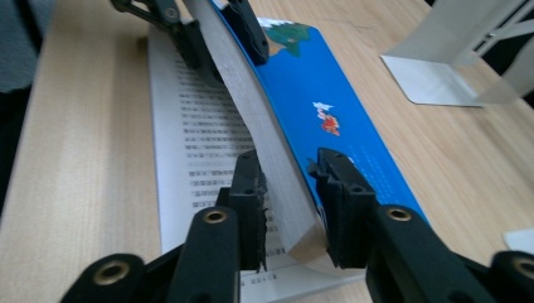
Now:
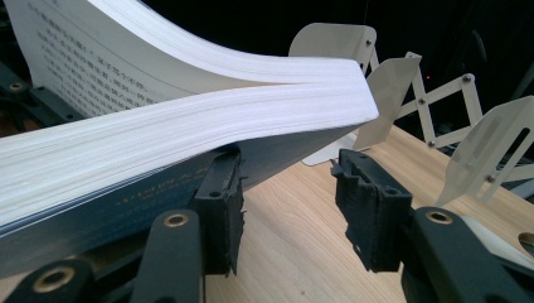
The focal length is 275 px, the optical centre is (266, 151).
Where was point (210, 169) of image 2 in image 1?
on the gripper
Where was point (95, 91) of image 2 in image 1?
moved
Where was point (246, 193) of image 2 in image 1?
hidden
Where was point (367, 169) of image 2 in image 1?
on the gripper
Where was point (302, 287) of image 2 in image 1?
hidden
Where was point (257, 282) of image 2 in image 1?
hidden
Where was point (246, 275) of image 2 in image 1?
hidden
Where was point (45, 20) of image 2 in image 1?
moved
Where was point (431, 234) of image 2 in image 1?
on the gripper
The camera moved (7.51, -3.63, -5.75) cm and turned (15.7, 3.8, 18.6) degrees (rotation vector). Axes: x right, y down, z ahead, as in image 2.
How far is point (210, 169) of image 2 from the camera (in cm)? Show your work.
Match in image 1: it moves with the camera, so can't triangulate
Depth by eye ≈ 8.3 cm
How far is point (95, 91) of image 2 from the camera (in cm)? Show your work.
Match in image 1: it moved, so can't triangulate
Depth by eye ≈ 14.0 cm
